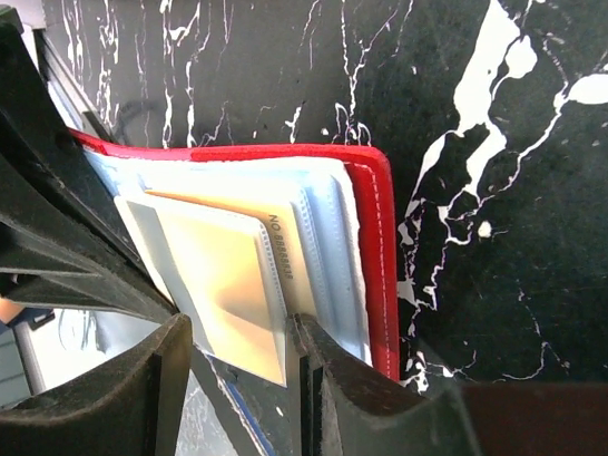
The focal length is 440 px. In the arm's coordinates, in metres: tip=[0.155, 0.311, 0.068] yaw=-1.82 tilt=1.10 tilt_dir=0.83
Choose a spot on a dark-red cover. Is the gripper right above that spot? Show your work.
Dark-red cover: at (365, 164)
Spot straight below the gripper: (243, 319)
Offset right in the image ≈ 0.031 m
Offset up in the image ≈ 0.056 m
Image right, in the arm's axes = (cos(yaw), sin(yaw)) = (cos(-1.82), sin(-1.82)) = (-0.247, -0.969)
Image up, in the arm's axes = (-sin(yaw), cos(yaw)) = (0.969, -0.247)
Move = offset right × image right + offset up × image up = 0.031 × (-0.247, -0.969) + 0.056 × (0.969, -0.247) = (0.047, -0.044) m
Target = tip + move = (0.155, 0.311) + (0.047, -0.044) = (0.202, 0.267) m
Distance to move = √(0.047² + (-0.044)²) = 0.064 m
Lined up (within 0.02 m)? 0.064 ≥ 0.02, so no
